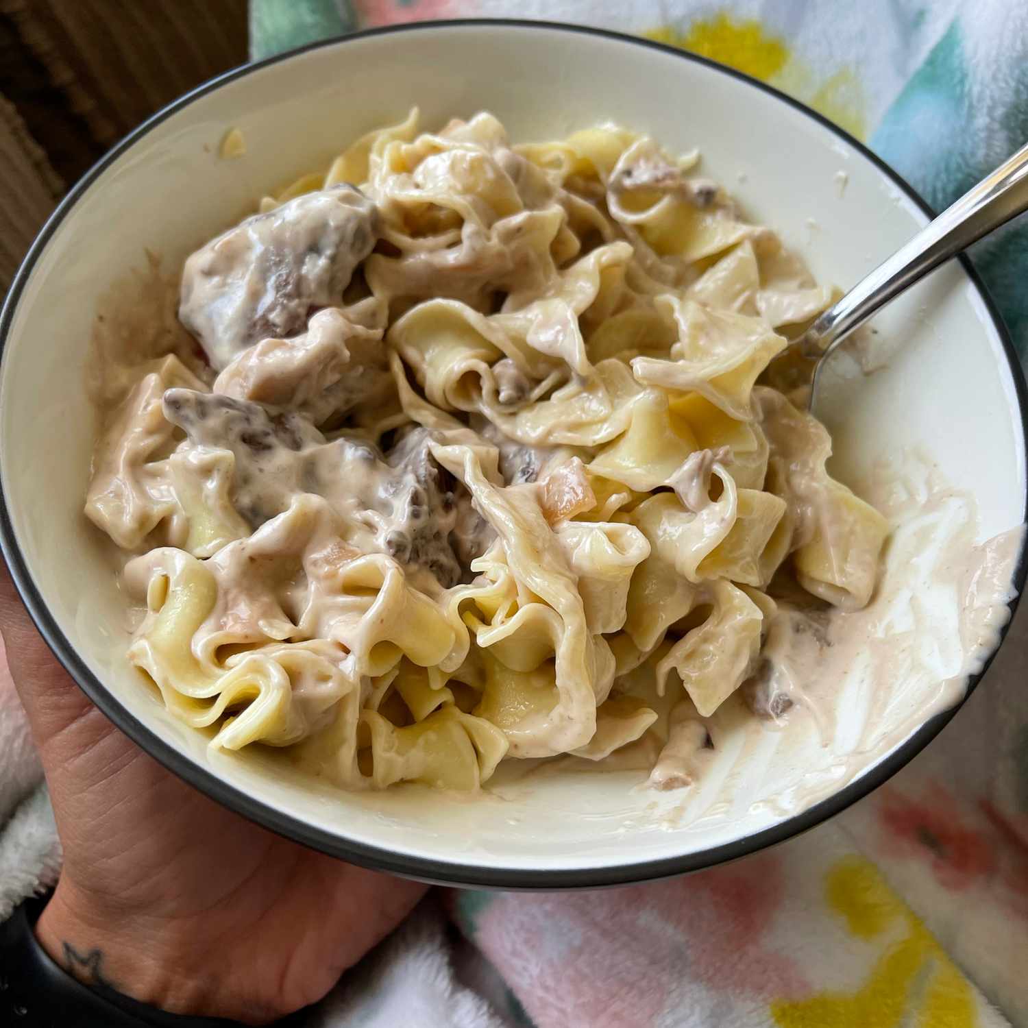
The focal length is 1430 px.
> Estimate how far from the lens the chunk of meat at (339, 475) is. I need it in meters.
0.257 m.
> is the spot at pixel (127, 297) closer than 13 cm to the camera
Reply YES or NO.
NO.
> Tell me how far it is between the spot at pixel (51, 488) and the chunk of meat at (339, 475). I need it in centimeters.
5.0 cm.
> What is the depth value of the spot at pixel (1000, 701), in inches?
11.3 in.
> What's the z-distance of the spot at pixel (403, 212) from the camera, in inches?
11.1 in.
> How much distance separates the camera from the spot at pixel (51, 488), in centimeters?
24.6 cm.
